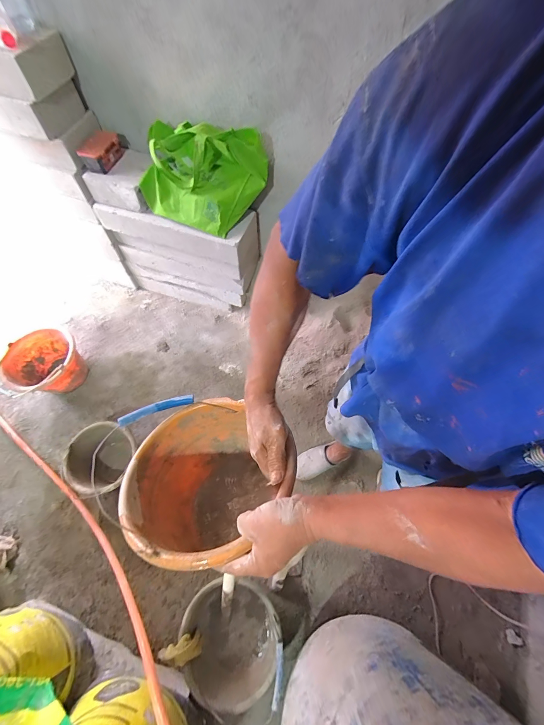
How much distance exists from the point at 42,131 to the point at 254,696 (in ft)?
5.684

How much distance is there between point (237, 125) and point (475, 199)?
97.9 centimetres

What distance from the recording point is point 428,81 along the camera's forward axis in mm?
169

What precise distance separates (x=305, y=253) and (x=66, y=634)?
1.174 m

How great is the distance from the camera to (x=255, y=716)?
2.987ft

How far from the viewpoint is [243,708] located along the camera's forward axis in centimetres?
76.5

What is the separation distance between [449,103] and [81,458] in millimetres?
1285

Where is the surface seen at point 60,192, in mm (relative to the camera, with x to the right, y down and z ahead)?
(-799, -643, 1114)

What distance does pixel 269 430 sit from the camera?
412 mm

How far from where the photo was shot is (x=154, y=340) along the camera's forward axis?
4.715ft

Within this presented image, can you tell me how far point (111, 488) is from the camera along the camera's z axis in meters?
1.031

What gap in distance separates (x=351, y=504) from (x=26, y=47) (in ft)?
4.401

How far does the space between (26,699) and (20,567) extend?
0.688 m

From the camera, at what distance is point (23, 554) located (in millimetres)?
1053

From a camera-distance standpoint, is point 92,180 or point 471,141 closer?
point 471,141

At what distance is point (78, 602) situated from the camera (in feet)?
3.288

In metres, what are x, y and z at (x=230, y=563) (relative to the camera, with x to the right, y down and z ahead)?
(-0.050, 0.245, 0.360)

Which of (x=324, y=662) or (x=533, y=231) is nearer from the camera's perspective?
(x=533, y=231)

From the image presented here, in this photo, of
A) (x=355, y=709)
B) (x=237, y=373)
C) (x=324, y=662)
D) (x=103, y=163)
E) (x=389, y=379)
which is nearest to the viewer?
(x=389, y=379)

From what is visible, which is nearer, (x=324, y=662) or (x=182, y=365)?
(x=324, y=662)

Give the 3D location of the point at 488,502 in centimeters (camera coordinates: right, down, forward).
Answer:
(21.3, 13.8, 29.1)

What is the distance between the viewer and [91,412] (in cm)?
128.6

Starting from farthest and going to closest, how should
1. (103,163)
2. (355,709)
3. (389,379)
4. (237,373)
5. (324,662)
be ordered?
1. (237,373)
2. (103,163)
3. (324,662)
4. (355,709)
5. (389,379)
